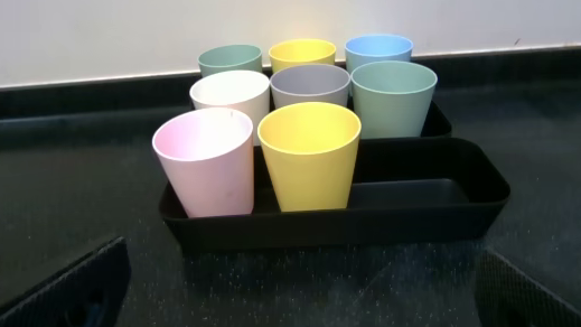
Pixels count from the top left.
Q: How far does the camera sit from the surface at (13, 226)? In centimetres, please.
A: 35.2 centimeters
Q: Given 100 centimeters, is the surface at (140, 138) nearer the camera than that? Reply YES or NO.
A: YES
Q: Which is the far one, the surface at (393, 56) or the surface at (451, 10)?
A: the surface at (451, 10)
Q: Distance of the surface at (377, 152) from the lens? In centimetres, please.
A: 35.3 centimeters
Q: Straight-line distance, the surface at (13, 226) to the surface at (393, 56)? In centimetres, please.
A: 43.8 centimeters
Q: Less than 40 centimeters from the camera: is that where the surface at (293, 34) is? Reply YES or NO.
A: NO
